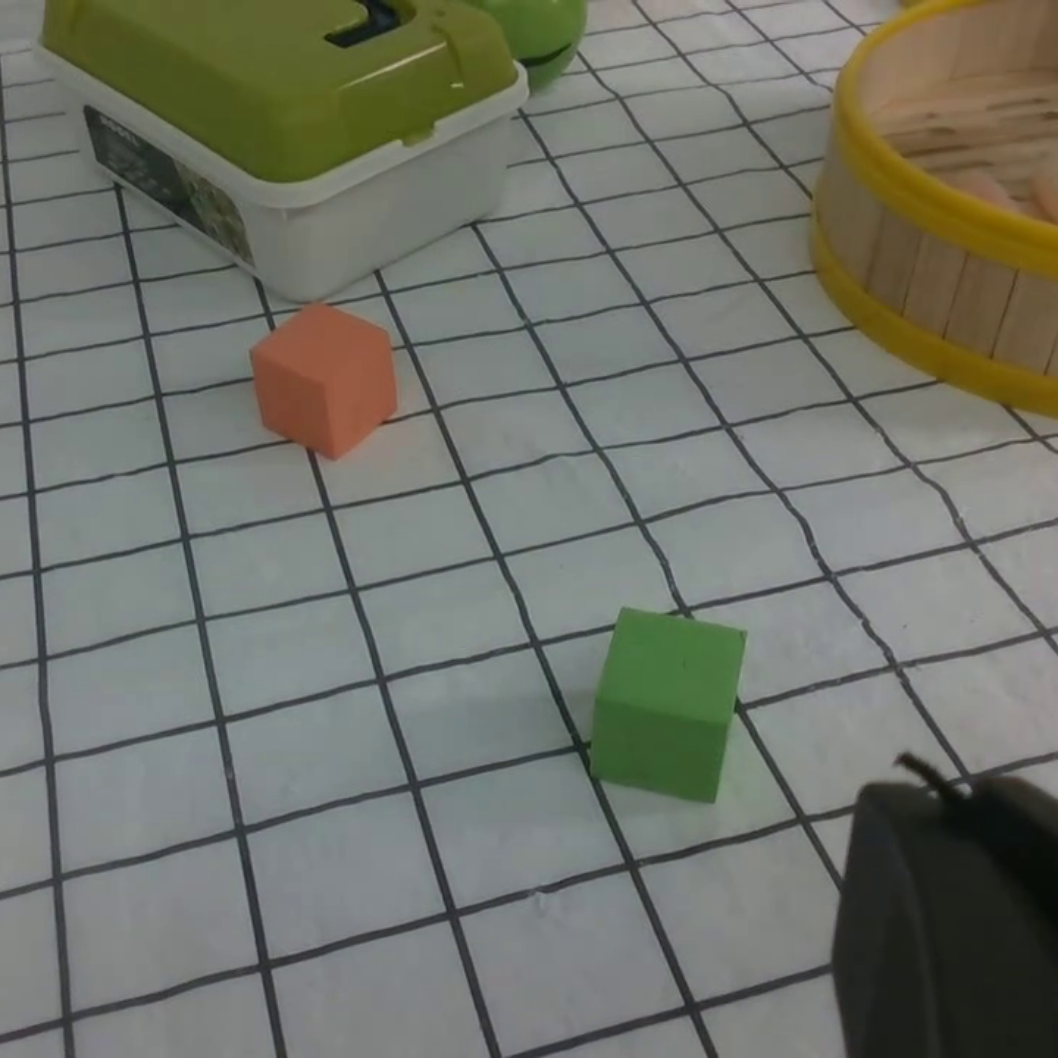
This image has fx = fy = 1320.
### How far away from the viewer does the green cube located at 670,670 sit? Round it. Say it as you would aloud.
Thirty-four centimetres

### How much jaw opening does the green cube located at 670,670 require? Round it. Say it as you would aloud.
Three centimetres

